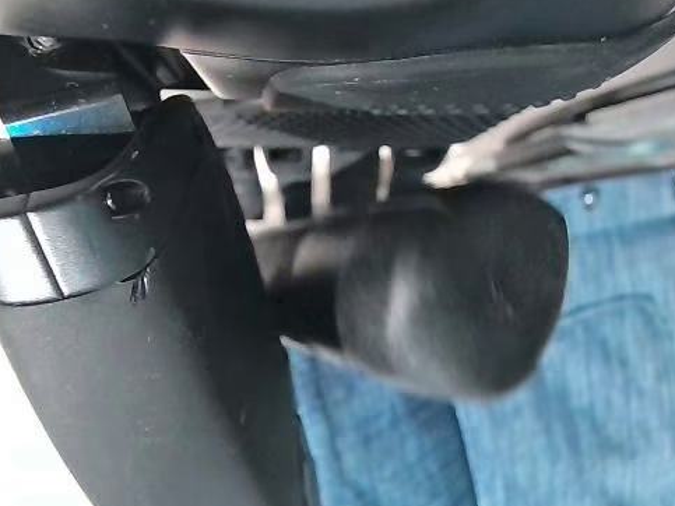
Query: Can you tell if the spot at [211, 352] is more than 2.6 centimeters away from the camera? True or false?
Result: True
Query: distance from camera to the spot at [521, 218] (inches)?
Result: Approx. 2.6 inches
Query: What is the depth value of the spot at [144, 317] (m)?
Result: Approx. 0.057 meters
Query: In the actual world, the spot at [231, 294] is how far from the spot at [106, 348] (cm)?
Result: Approx. 2.0 centimeters
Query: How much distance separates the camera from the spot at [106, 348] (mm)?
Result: Approx. 58 millimeters
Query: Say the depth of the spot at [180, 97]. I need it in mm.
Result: Approx. 66 millimeters
